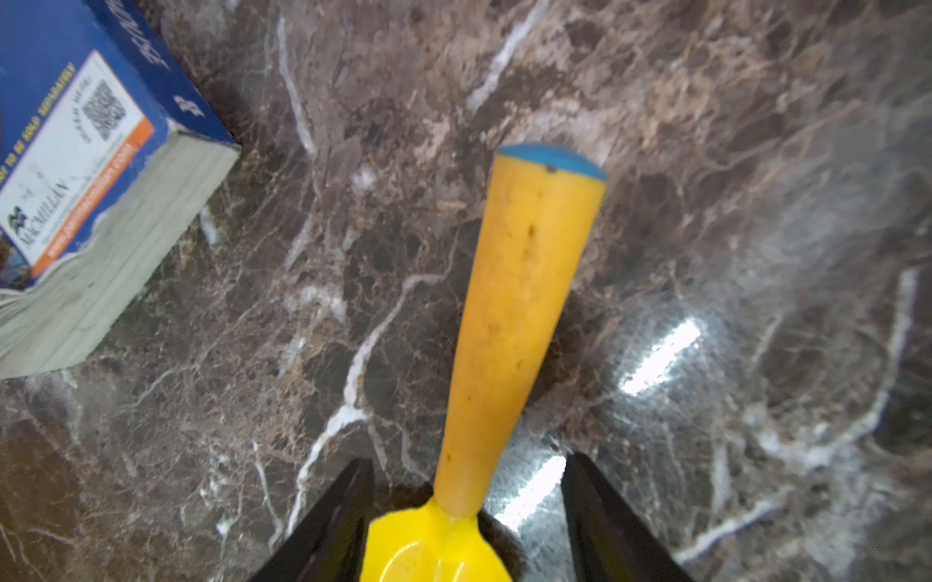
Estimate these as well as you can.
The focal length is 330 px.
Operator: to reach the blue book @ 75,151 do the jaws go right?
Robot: No.
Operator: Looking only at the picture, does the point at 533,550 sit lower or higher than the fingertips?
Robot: In the picture, the point at 533,550 appears lower than the fingertips.
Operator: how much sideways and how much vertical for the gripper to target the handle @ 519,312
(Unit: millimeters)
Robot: The end effector points straight at the handle @ 519,312 after shifting 13 millimeters to the right and 51 millimeters up.
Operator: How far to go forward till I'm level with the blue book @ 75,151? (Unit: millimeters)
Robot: The blue book @ 75,151 lies ahead of the gripper tips, along the gripper axis, by 45 millimeters.
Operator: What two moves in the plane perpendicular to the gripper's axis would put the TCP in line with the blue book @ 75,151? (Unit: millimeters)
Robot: The in-plane displacement from the gripper axis to the blue book @ 75,151 amounts to 121 millimeters to the left and 79 millimeters up.
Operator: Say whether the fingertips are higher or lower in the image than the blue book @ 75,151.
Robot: The fingertips are lower in the image.
